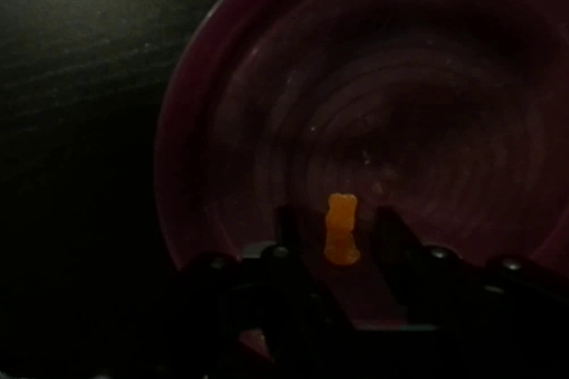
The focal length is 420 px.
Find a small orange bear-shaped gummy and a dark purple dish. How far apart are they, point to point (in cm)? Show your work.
Small orange bear-shaped gummy: at (342, 230), depth: about 16.8 cm
Dark purple dish: at (186, 127), depth: about 15.1 cm
Offset across the image: about 7.2 cm
Depth offset = 16.8 - 15.1 = 1.7 cm
Straight-line distance = sqrt(offset across the image^2 + depth offset^2) = sqrt(7.2^2 + 1.7^2) = 7.4 cm
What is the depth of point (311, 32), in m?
0.147
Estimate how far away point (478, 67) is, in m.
0.150
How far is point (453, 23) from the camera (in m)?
0.145
